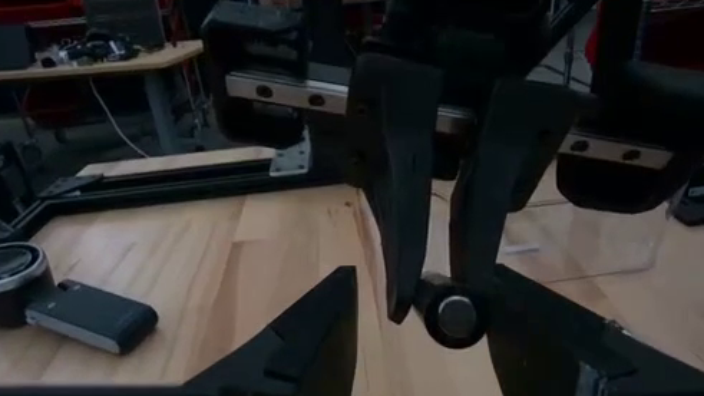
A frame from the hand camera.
Query: What two moves in the plane at right angles to the fingers would put the TCP in line with the battery @ [455, 316]? (in cm)
Result: 0.9 right / 0.3 down
